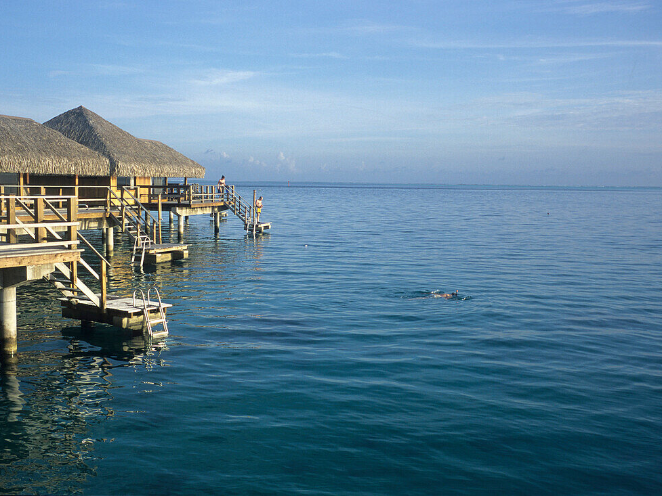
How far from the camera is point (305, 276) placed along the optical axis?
25246 millimetres

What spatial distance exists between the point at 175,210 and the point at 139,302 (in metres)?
21.4

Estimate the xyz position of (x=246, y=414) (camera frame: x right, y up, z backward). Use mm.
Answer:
(-1513, -2975, -10326)

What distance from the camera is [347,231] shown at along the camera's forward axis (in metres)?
49.1

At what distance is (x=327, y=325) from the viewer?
55.1ft

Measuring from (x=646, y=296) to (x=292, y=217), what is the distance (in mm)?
48128

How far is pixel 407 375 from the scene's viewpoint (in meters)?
12.5

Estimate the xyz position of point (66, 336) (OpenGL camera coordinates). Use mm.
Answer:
(-6831, -2289, -14808)

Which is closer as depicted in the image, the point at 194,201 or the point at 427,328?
the point at 427,328

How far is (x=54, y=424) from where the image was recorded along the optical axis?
9710 millimetres

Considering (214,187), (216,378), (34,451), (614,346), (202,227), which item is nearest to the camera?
(34,451)

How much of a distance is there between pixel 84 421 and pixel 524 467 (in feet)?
23.6

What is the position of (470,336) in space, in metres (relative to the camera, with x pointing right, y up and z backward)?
(3.75, -2.38, -15.69)

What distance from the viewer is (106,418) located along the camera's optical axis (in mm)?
9994

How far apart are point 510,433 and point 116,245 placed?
1175 inches

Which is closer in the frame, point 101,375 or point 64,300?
point 101,375

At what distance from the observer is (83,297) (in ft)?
50.2

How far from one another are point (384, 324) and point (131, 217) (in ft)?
58.8

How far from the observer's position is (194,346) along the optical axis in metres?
14.3

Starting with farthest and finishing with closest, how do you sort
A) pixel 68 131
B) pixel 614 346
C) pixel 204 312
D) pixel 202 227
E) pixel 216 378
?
pixel 202 227
pixel 68 131
pixel 204 312
pixel 614 346
pixel 216 378

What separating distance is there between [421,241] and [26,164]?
25216mm

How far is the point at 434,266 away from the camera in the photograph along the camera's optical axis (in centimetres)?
2835

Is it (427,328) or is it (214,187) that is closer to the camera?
(427,328)
